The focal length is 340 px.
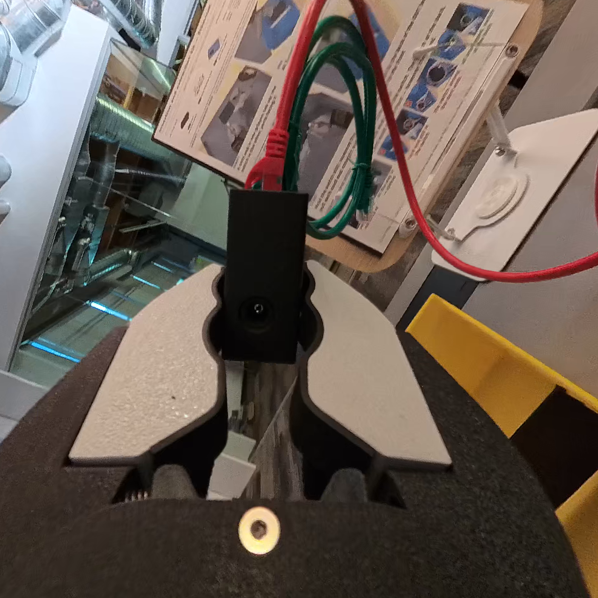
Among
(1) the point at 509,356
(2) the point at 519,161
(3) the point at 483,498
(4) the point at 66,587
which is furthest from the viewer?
(2) the point at 519,161

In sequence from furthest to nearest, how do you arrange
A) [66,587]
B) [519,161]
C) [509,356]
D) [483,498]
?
[519,161]
[509,356]
[483,498]
[66,587]

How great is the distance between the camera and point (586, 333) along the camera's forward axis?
0.331m

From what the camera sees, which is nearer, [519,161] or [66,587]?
[66,587]

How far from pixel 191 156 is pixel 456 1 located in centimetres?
36.3

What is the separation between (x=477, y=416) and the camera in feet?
0.250

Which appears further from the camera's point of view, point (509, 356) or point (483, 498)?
point (509, 356)

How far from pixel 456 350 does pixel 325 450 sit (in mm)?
357

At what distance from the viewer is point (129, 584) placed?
0.141 feet

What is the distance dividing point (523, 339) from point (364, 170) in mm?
303

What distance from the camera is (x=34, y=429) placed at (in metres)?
0.062

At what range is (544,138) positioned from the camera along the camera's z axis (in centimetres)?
47.7

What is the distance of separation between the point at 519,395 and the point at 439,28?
0.395 m

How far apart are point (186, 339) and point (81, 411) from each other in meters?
0.028

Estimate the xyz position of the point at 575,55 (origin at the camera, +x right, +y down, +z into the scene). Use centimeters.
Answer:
(37.0, -33.2, 49.9)

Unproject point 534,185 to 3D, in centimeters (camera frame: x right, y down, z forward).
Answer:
(28.9, -14.2, 45.7)

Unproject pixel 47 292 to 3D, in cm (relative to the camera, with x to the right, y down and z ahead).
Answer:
(-277.5, -7.6, 348.8)

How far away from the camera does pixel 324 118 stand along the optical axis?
1.380ft

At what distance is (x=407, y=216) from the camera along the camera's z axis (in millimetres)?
405

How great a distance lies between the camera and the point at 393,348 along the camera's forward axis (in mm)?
91

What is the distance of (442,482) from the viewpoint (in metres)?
0.064

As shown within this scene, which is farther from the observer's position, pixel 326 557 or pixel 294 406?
pixel 294 406

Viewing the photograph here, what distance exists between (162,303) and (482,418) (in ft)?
0.277
